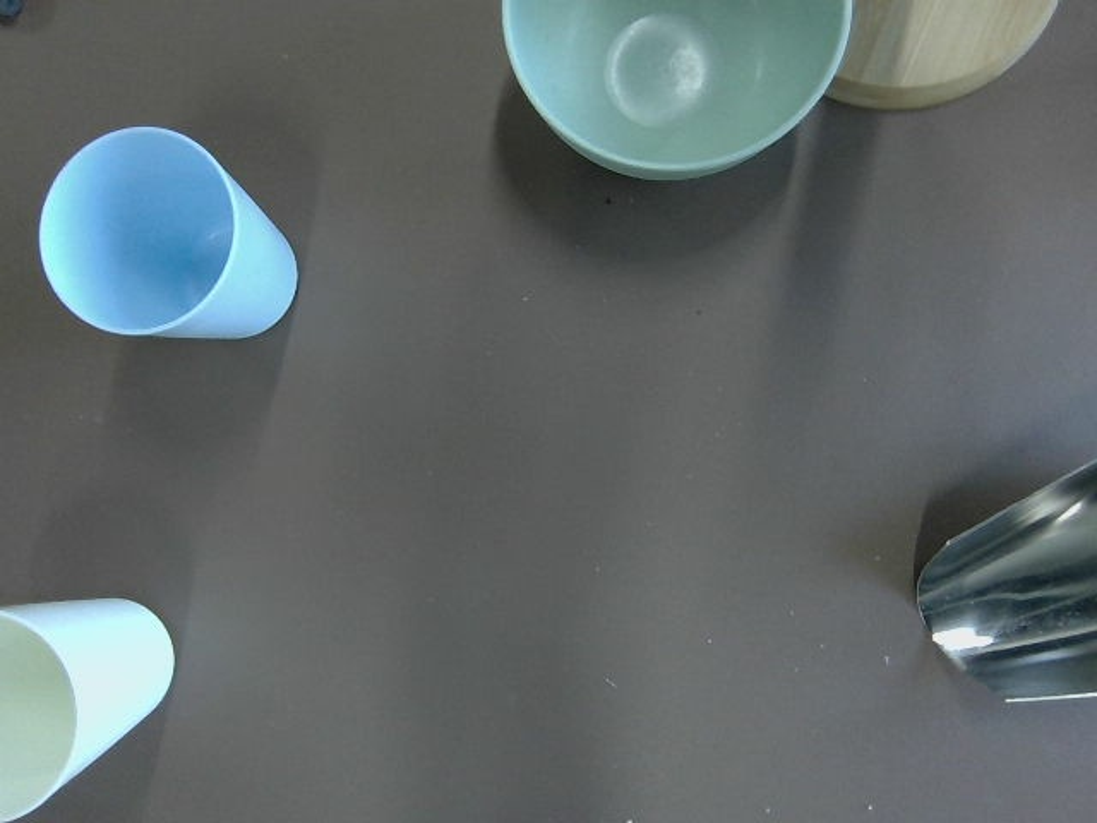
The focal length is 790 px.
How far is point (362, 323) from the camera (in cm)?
37.6
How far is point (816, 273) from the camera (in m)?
0.36
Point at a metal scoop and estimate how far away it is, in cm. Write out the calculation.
Position in the image: (1020, 599)
Edge pixels: (1006, 508), (1006, 700)
Size in pixels = 700 - 508 = 192 px
Real size ~ 8.3 cm
Distance = focal length * real size / size in pixels = 790 * 8.3 / 192 = 34.2 cm
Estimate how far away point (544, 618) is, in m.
0.36
